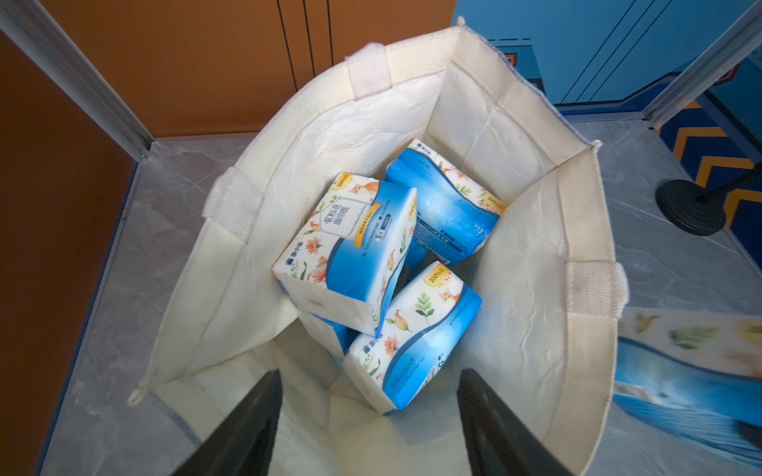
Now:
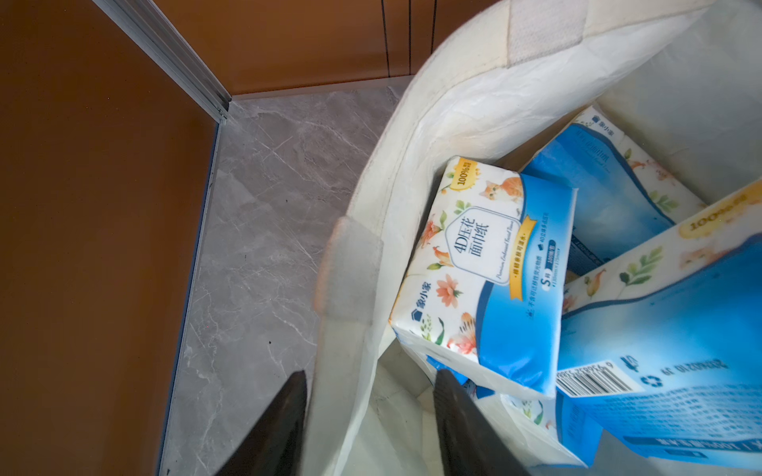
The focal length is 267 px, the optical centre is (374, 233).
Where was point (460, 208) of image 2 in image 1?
[334, 199]
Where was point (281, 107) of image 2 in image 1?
[205, 148]
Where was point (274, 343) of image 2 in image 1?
hidden
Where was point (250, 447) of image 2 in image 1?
on the gripper
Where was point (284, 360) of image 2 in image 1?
hidden
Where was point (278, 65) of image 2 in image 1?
[203, 113]
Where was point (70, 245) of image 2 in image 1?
out of view
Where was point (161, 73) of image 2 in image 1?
[80, 112]
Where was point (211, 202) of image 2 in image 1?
[123, 232]
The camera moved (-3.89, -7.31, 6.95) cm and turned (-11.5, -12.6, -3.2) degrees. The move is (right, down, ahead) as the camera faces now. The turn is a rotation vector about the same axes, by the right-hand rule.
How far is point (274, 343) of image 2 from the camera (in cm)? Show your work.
Match in image 1: hidden, so can't triangulate
Depth by eye ~ 37.9 cm
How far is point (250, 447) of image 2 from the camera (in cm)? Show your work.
Match in image 1: it moves with the camera, so can't triangulate
Depth by eye ~ 6.3 cm
